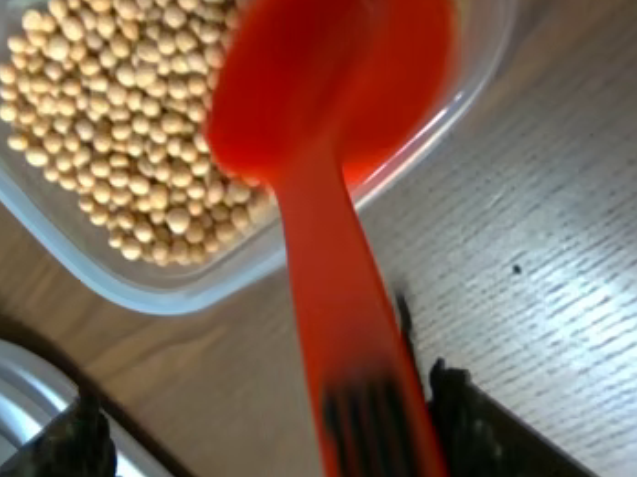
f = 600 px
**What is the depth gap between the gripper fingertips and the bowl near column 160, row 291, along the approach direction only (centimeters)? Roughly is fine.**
About 9 cm.

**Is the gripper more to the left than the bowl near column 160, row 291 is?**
No.

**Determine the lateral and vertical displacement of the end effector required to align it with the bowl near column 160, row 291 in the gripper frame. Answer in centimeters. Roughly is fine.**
Left: 3 cm, down: 3 cm.

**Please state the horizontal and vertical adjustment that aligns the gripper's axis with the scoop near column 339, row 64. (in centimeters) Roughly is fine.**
Right: 2 cm, up: 5 cm.

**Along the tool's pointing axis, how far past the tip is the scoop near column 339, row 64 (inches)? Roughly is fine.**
About 3 in.

